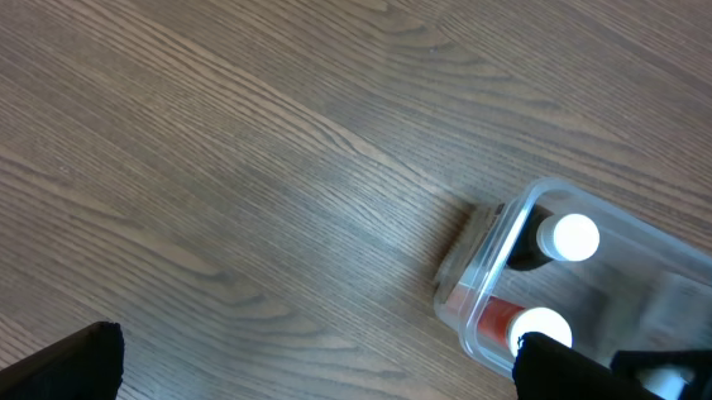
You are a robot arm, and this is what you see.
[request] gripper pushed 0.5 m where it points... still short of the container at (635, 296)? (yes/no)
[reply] no
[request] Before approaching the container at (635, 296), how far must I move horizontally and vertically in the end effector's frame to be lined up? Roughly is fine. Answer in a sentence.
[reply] It's 0.29 m to the right and 0.17 m down in the gripper's frame.
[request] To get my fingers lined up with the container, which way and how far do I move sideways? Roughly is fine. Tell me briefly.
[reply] 0.29 m to the right, more or less.
